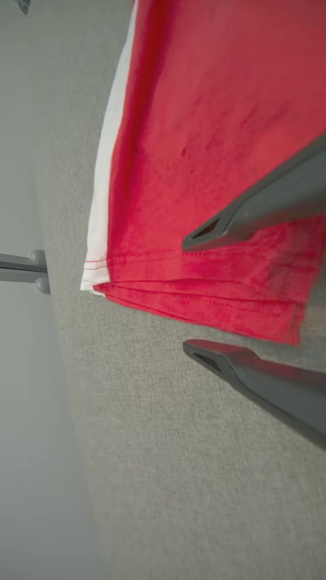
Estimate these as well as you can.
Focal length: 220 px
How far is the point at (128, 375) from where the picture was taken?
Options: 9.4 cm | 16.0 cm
16.0 cm
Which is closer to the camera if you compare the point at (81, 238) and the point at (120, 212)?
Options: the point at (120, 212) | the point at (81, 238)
the point at (120, 212)
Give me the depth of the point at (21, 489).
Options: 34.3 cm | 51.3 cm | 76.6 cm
34.3 cm
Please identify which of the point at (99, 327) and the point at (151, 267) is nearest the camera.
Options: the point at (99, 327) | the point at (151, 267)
the point at (151, 267)
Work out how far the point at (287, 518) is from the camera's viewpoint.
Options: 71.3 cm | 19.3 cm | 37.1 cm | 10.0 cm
10.0 cm
